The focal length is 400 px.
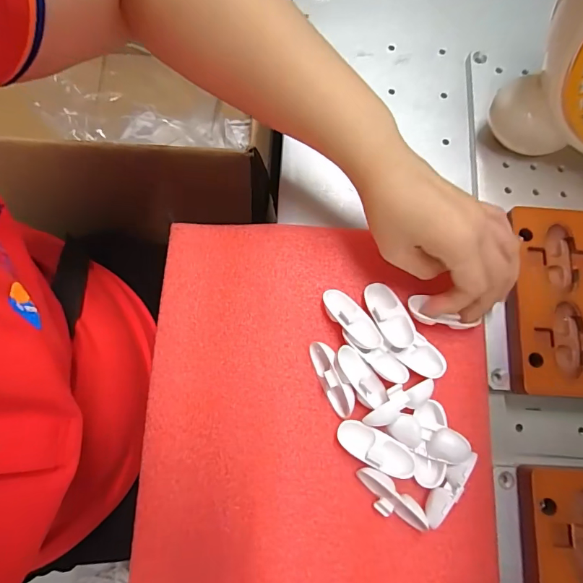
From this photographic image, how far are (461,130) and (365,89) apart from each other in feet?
0.523

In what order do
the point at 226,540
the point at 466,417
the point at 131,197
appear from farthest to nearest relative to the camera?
the point at 131,197 > the point at 466,417 > the point at 226,540

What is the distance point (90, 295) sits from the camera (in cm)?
37.9

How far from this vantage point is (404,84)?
39.4 cm

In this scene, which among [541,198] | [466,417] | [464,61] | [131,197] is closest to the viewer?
[466,417]

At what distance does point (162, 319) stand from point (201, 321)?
0.032 metres

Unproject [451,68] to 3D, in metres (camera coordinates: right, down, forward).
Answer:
(0.154, -0.214, 0.398)

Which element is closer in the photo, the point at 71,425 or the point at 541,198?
the point at 71,425

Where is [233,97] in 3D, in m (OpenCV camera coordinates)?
(-0.039, -0.129, 0.276)

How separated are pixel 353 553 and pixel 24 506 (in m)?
0.208

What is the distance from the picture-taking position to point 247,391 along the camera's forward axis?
30.6 centimetres

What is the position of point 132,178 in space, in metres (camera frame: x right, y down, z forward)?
(-0.183, -0.130, 0.473)

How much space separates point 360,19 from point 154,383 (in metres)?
0.394

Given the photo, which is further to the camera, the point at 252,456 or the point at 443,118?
the point at 443,118

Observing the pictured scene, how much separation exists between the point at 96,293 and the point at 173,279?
10.0 centimetres

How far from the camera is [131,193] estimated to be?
1.592 feet

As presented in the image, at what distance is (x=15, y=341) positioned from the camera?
194mm

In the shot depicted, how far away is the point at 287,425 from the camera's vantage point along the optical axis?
0.297 meters

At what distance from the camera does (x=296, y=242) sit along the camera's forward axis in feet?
1.104

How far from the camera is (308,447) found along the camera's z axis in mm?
294

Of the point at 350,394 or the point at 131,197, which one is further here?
the point at 131,197

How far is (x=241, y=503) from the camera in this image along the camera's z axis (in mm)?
285

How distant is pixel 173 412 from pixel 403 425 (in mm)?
173
